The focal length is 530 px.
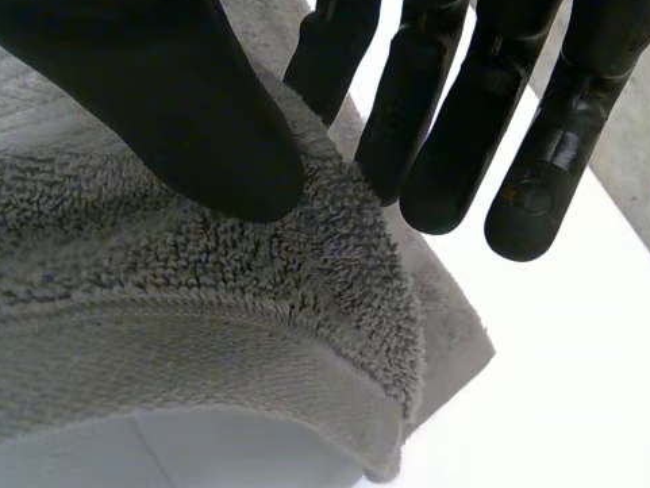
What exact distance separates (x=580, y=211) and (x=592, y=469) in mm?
261

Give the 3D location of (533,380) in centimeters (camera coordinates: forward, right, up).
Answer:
(30.8, 12.4, -8.1)

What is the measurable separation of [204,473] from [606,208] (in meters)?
0.501

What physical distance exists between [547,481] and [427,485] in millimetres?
90

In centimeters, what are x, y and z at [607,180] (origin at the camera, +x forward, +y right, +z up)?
(55.9, 30.7, 6.9)

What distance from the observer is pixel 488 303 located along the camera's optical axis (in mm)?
318

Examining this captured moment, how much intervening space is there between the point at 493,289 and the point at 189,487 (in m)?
0.219

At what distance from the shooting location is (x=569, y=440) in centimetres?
30.3

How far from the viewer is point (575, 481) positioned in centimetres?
29.0

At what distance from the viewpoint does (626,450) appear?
33.5cm

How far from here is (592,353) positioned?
365 mm

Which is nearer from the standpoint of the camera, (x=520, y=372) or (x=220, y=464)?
(x=220, y=464)

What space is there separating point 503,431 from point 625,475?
0.117 meters

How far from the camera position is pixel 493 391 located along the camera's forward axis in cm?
28.3

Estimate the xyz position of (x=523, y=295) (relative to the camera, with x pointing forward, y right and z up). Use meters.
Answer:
(0.346, 0.132, -0.034)

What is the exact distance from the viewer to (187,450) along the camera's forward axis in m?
0.181

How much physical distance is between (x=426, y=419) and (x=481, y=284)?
4.22 inches

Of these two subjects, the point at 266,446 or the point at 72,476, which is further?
the point at 266,446

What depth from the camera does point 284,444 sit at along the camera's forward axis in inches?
7.88

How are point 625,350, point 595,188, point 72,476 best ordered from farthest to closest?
point 595,188, point 625,350, point 72,476

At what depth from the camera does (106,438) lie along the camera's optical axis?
0.169 metres

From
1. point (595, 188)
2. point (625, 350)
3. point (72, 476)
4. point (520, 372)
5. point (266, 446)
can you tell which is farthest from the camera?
point (595, 188)
